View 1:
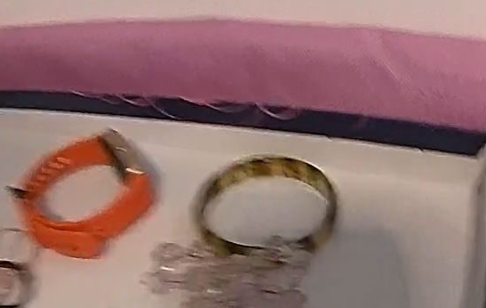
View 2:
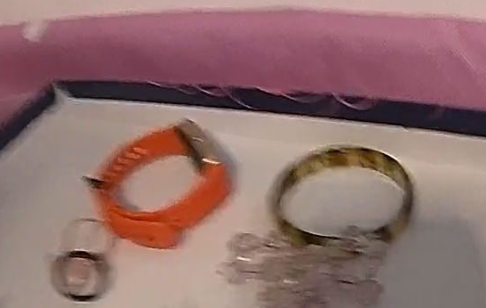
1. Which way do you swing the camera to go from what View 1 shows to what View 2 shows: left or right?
Left
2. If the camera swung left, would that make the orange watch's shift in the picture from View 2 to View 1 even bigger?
No
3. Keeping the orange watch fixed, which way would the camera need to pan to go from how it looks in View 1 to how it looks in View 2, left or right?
Left
